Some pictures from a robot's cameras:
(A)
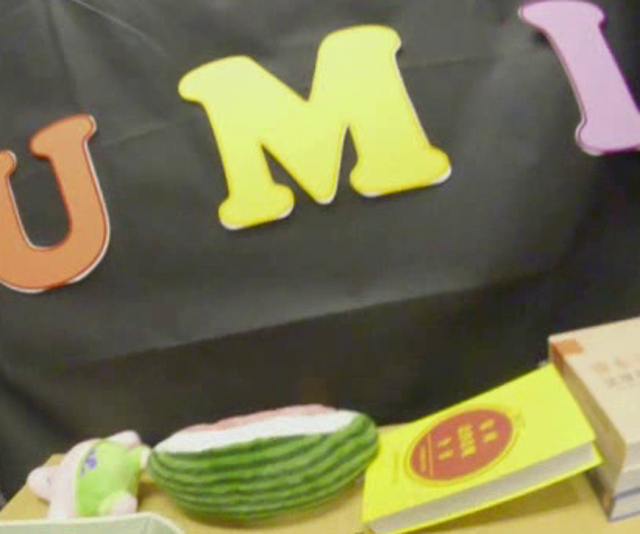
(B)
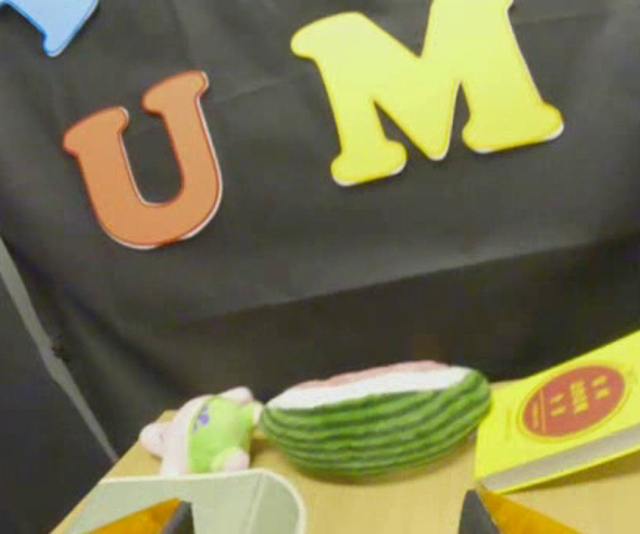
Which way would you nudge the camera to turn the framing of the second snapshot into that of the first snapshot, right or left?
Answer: right
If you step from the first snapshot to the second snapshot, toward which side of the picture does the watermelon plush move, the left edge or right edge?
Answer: right edge
